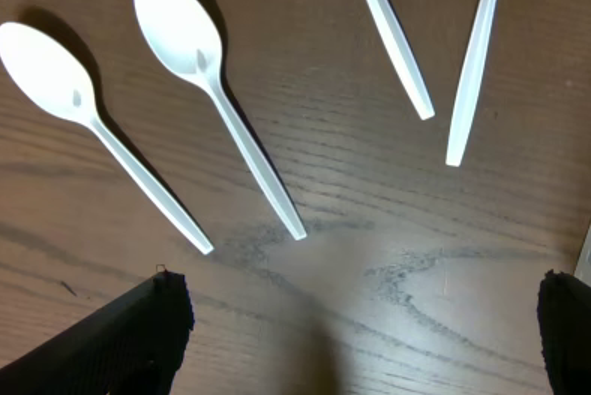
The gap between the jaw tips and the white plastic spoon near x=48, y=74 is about 0.252 meters.
